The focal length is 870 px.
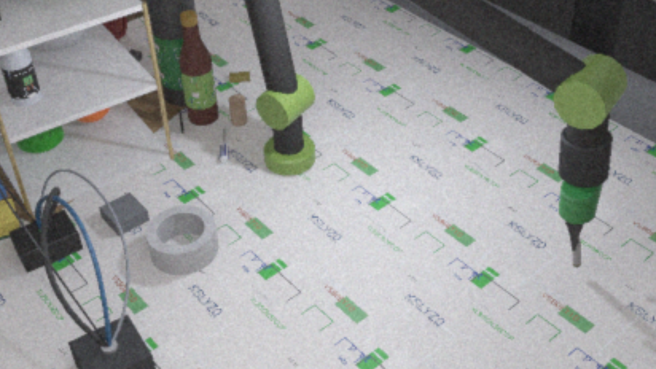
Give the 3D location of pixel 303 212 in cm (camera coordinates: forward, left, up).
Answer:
(150.4, 4.1, -4.7)

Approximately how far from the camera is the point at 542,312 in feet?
4.328

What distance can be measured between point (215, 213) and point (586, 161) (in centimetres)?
64.6

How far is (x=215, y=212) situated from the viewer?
4.960ft

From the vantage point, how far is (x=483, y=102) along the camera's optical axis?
172.5cm

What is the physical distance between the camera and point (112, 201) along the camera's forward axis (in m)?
1.504

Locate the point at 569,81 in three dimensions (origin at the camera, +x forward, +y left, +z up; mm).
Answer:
(1101, -310, 132)

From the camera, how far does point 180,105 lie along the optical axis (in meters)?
1.747

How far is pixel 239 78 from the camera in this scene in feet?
5.902

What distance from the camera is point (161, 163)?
1617 millimetres

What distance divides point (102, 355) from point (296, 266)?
0.333 m

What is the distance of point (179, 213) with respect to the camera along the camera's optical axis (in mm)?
1443

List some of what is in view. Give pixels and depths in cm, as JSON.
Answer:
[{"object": "bottle", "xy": [19, 77], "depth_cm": 143.7}]
